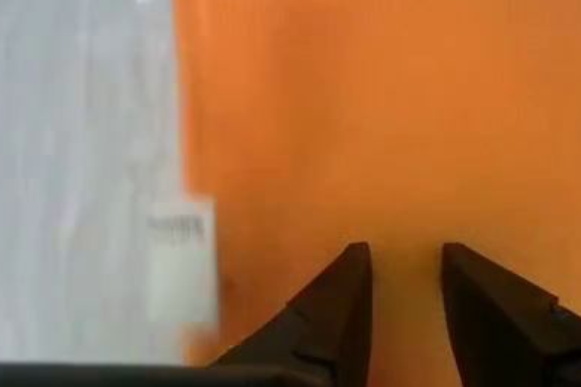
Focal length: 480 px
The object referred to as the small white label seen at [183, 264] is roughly 3.1 cm long.
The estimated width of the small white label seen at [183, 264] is 1.7 cm.
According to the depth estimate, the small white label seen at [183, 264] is 12.0 cm from the camera.
